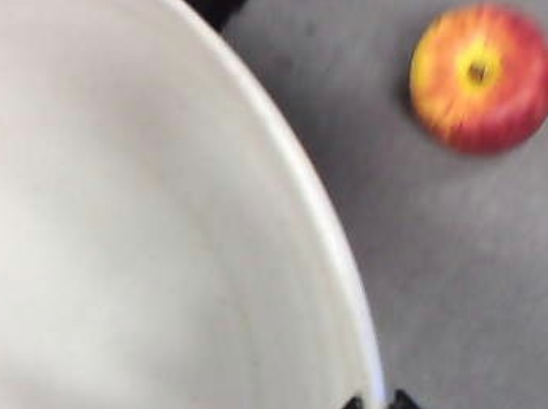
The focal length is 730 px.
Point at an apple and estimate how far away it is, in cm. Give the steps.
Location: (484, 58)
Edge pixels: (482, 4), (482, 153)
Span in pixels = 153 - 4 = 149 px
Physical span ≈ 7.5 cm
Depth = focal length * physical span / span in pixels = 730 * 7.5 / 149 = 36.7 cm
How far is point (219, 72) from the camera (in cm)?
13.0
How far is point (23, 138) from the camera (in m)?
0.175
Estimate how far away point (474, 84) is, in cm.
36.7
